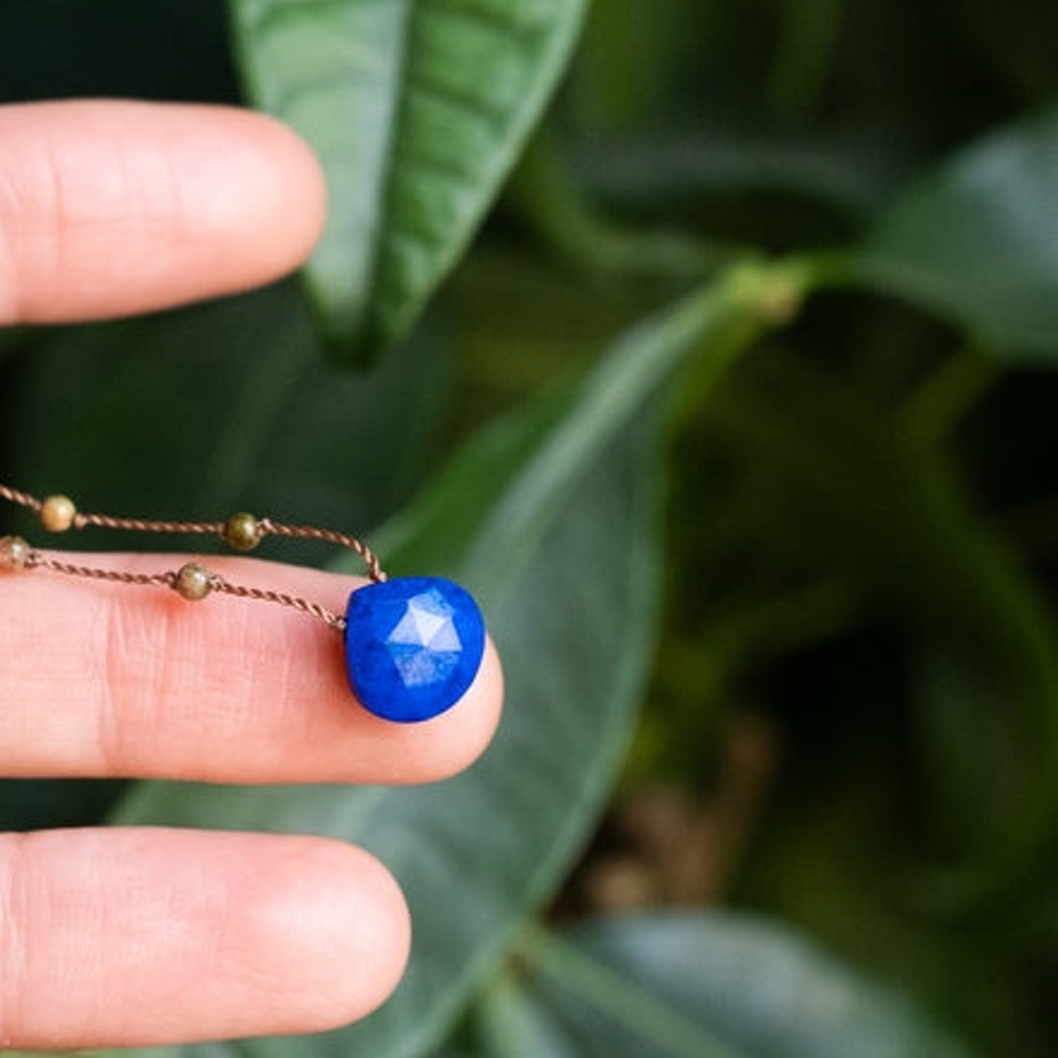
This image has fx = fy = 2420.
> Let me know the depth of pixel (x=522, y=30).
16.5cm
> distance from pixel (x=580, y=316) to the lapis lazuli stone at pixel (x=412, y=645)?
8.4cm
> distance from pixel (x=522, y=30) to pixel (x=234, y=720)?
5.1cm
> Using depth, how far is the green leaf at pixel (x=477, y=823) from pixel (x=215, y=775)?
2.2cm
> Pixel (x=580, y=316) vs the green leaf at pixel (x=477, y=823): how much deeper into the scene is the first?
5.9cm
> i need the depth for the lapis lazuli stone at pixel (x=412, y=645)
16.4cm
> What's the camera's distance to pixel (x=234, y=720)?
16.7cm
